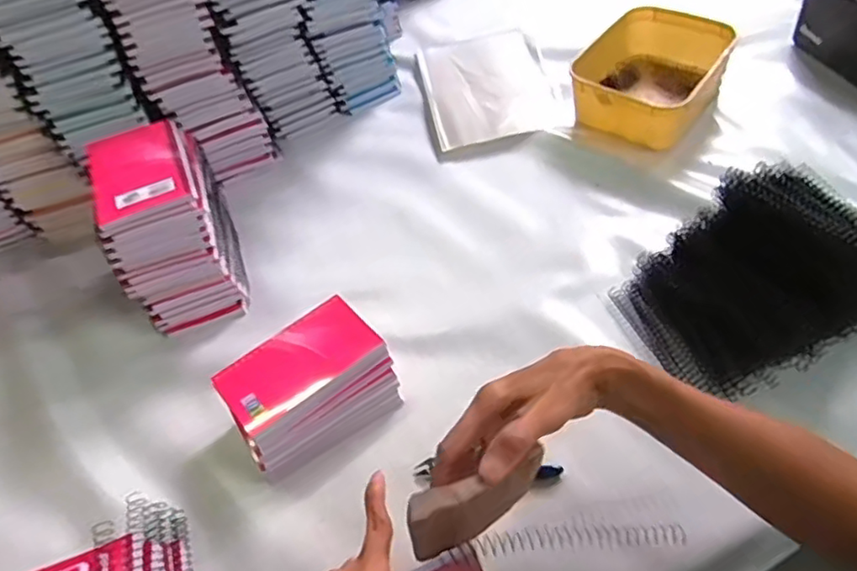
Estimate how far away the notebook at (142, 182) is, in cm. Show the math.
Edge pixels: (89, 177), (195, 149)
Real span: about 10.3 cm
Apparent span = sqrt((195 - 89)^2 + (177 - 149)^2) = 110 px
Focal length: about 600 px
Distance = focal length * real span / apparent span = 600 * 10.3 / 110 = 56.2 cm
